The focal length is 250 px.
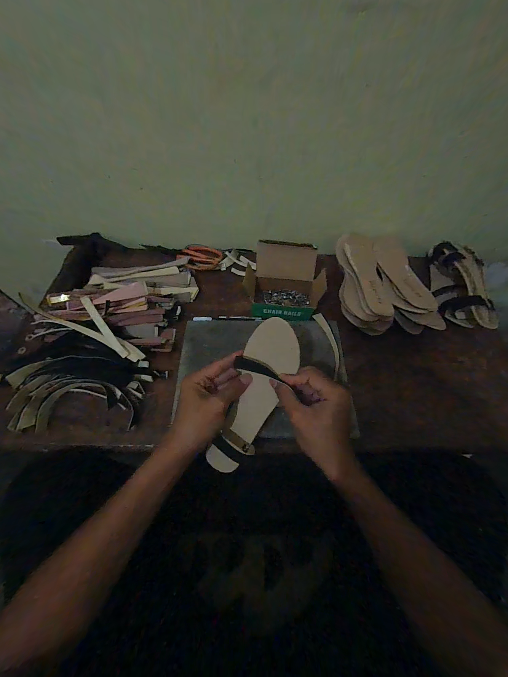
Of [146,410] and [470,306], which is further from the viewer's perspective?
[470,306]

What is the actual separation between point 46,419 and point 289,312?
0.45 metres

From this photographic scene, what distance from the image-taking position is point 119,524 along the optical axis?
0.894 ft

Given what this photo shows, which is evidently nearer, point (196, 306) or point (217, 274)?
point (196, 306)

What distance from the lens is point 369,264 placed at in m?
0.53

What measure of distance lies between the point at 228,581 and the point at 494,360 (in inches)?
25.85

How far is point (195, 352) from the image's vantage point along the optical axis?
463 mm

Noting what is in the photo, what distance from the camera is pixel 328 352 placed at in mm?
467

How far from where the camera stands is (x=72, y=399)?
0.42 meters

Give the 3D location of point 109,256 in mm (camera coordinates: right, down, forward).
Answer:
(-335, -192, 587)

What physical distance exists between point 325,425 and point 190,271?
41.1 cm

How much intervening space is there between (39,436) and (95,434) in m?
0.08

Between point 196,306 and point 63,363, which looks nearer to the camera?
point 63,363

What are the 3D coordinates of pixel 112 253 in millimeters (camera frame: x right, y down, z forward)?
(-330, -198, 590)

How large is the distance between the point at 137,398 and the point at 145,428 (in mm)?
50

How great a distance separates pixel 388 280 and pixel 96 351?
1.836 ft

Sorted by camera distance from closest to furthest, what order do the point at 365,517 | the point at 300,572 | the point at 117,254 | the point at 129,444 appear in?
the point at 365,517 → the point at 129,444 → the point at 300,572 → the point at 117,254

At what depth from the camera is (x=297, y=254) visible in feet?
1.66

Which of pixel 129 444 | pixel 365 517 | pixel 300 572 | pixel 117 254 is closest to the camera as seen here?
pixel 365 517

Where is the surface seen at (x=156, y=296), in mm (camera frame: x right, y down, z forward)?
(-190, -81, 491)

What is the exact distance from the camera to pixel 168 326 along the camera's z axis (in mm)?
497

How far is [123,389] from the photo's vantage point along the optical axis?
1.386 ft

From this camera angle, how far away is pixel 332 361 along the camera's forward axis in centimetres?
45.4
